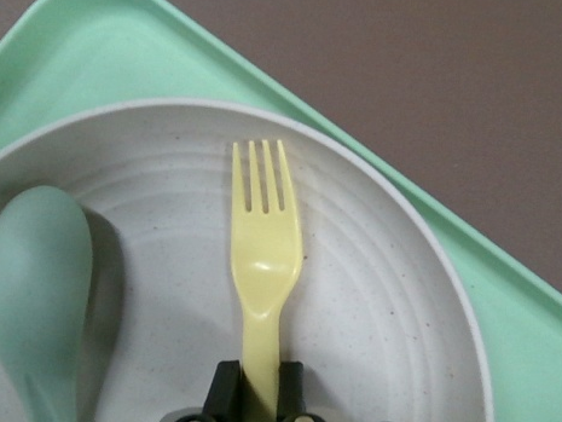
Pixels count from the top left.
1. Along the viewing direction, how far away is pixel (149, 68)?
From the viewpoint of this photo, pixel (149, 68) is 7.2 inches away.
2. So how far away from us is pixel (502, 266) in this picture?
Pixel (502, 266) has a depth from the camera of 6.3 inches.
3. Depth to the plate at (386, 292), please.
In camera coordinates, the plate at (386, 292) has a depth of 6.3 inches.
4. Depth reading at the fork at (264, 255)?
From the viewpoint of this photo, the fork at (264, 255) is 6.0 inches away.
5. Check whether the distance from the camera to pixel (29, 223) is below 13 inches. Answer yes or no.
Yes
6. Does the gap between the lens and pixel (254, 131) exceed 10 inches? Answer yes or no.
No
